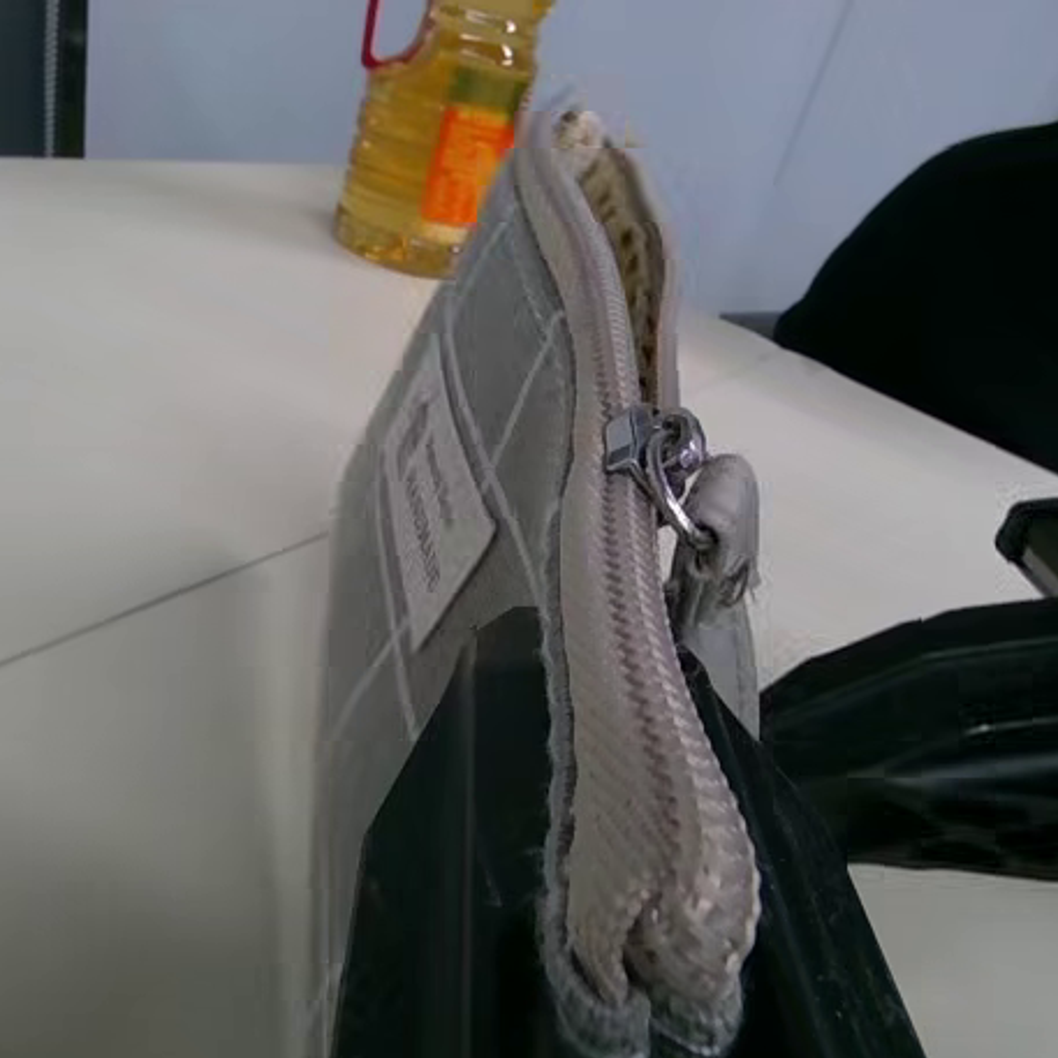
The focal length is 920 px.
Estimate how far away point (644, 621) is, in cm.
7.1
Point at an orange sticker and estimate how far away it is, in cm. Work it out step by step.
Location: (473, 140)
Edge pixels: (453, 224), (483, 110)
Size in the image = sqrt((483 - 453)**2 + (224 - 110)**2) = 118 px
True size ~ 6.6 cm
Depth = focal length * true size / size in the image = 920 * 6.6 / 118 = 51.5 cm
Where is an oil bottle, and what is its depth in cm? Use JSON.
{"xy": [443, 103], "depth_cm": 52.3}
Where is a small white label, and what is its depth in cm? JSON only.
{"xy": [443, 526], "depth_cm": 13.2}
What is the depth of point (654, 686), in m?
0.066
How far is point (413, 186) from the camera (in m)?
0.544
